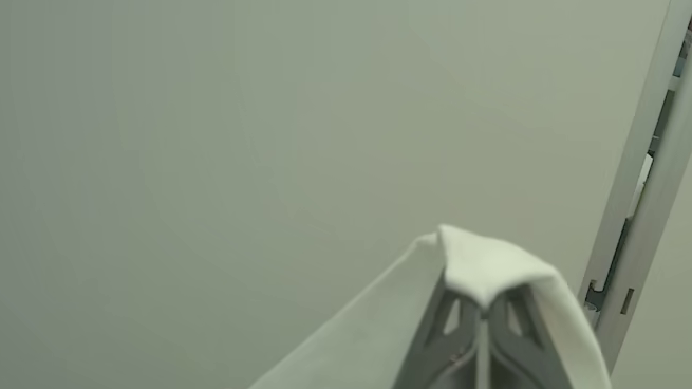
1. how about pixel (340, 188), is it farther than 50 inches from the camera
no
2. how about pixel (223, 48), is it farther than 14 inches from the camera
yes
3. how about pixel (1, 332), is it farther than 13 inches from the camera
yes
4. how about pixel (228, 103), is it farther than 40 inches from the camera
no
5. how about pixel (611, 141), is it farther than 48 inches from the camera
no
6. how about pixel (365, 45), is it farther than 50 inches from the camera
no
